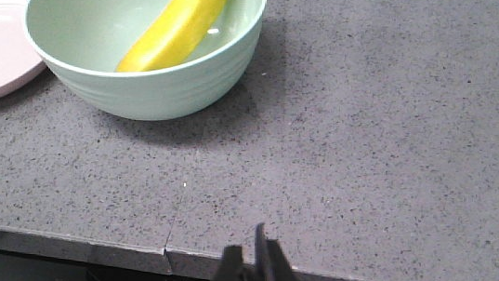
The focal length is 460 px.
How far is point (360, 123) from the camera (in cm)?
40.7
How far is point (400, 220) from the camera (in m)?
0.344
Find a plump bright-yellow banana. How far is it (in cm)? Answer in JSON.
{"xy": [177, 12], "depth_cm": 40.5}
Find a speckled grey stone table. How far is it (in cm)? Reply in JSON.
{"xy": [396, 137], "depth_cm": 39.5}
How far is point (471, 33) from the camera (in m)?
0.480
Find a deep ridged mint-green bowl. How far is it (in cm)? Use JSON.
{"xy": [186, 80], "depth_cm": 32.9}
